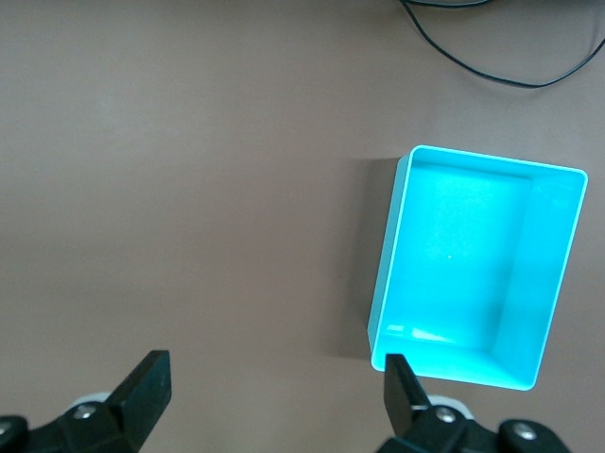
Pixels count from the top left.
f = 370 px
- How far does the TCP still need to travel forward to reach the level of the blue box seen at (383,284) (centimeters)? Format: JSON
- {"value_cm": 35.6}
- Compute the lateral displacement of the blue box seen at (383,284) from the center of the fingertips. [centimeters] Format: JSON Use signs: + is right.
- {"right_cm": 12.7}
